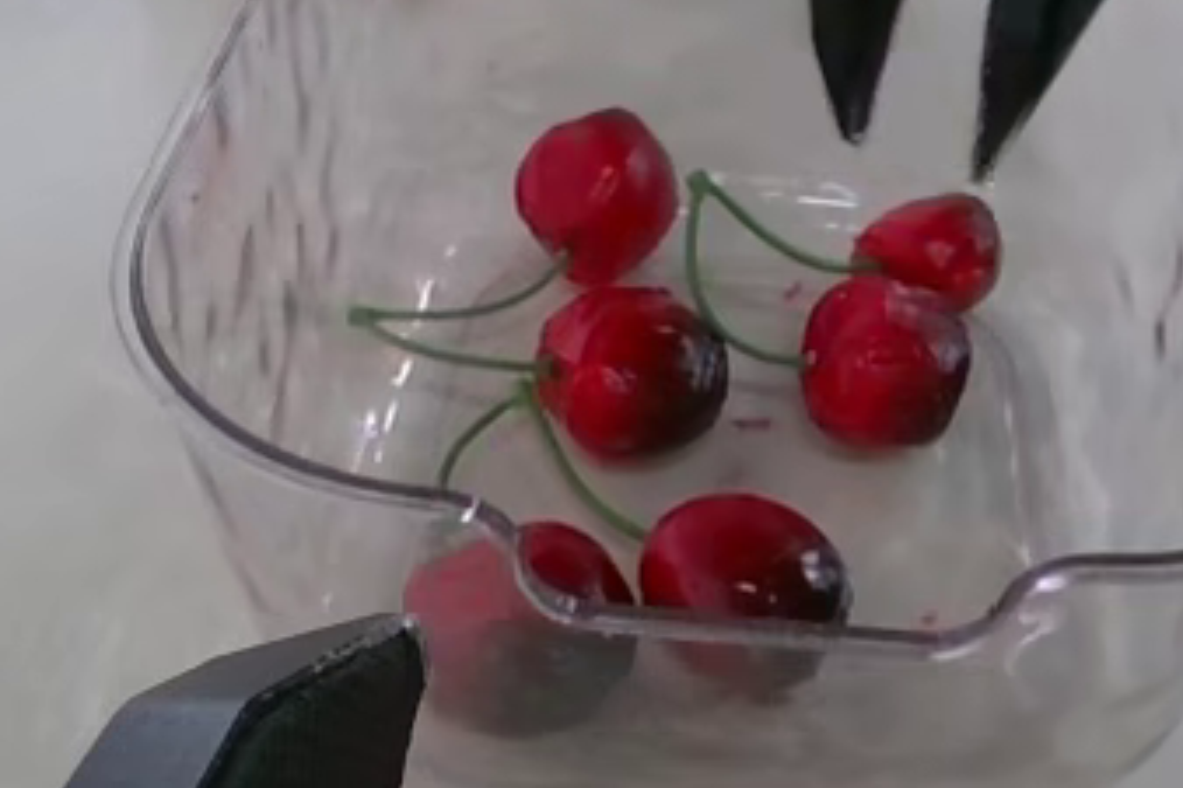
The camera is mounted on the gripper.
Q: narrower than 1.4cm, the cherry at pixel (596, 187)? Write 1 for yes and 0 for no.
A: 0
Q: What's the camera depth reading for the cherry at pixel (596, 187)? Report lengths in cm. Answer in a sentence.
A: In this image, the depth of the cherry at pixel (596, 187) is roughly 24.3cm.
